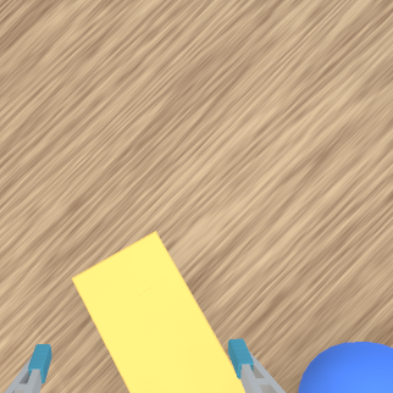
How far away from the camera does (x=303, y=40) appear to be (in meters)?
0.262

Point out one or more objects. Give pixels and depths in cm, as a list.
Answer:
- box (161, 338): 20.3 cm
- ball (374, 387): 17.4 cm

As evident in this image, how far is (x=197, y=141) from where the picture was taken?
0.801 feet

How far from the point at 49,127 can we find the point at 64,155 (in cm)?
2.3

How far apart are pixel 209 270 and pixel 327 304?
0.230ft

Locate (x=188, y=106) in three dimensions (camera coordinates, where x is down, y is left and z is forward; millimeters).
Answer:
(-59, 7, 247)

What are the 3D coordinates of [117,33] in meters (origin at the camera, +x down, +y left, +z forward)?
(-0.112, 0.055, 0.251)

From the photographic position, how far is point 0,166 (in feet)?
0.750

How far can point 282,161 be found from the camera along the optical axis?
0.811 feet

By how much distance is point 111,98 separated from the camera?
243 millimetres

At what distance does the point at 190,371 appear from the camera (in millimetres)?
202

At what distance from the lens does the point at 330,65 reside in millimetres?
260

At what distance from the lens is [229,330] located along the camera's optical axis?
0.746ft
